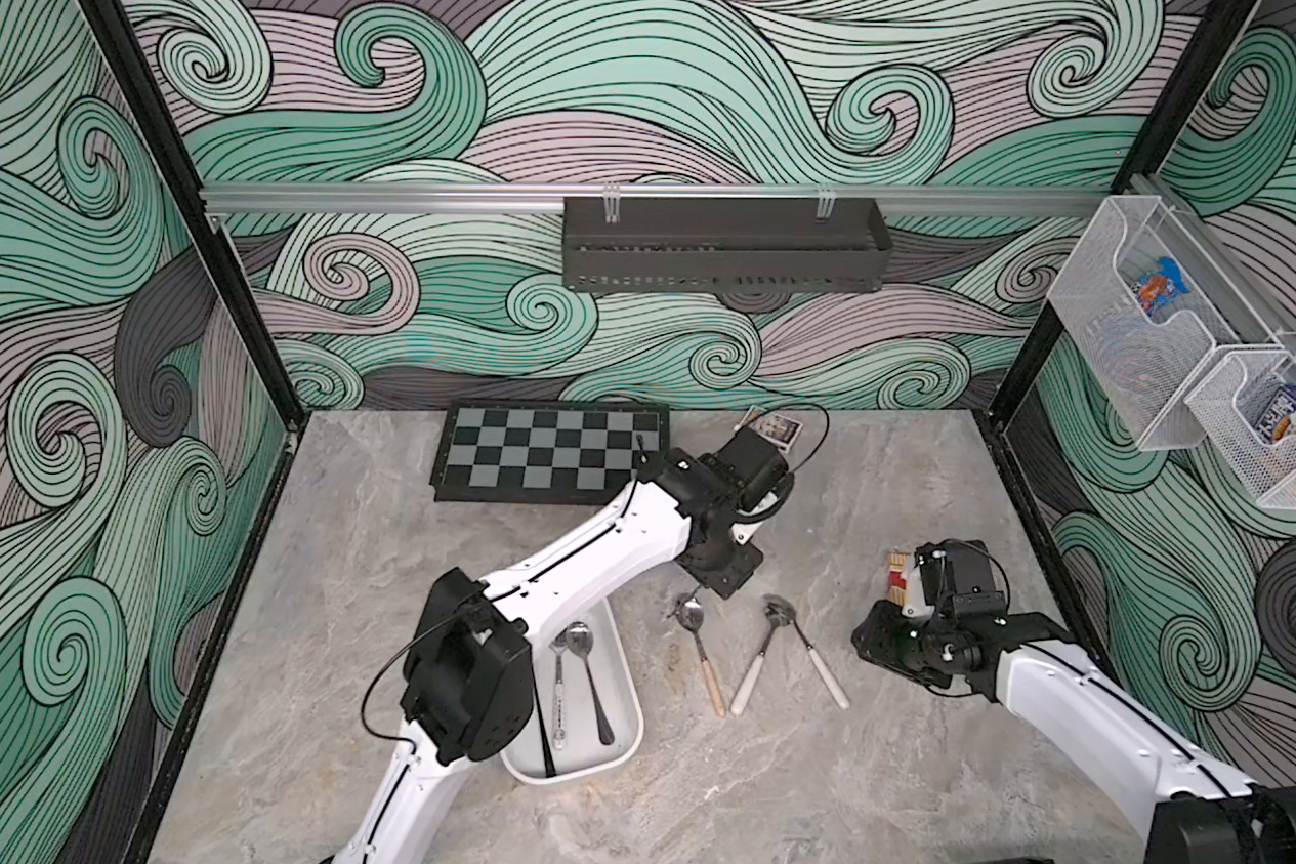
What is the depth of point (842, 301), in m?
1.123
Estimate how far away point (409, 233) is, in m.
1.034
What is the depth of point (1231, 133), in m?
0.818
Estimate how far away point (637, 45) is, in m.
0.848
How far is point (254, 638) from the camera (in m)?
0.975
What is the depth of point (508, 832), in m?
0.821
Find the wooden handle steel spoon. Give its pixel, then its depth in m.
(690, 611), 0.973 m
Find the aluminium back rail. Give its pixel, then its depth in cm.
(658, 193), 95.3 cm
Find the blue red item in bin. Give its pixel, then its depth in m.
(1158, 291), 0.848 m
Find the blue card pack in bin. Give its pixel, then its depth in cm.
(1286, 409), 68.6 cm
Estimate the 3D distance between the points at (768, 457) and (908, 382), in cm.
64.1
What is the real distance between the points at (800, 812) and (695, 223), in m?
0.733
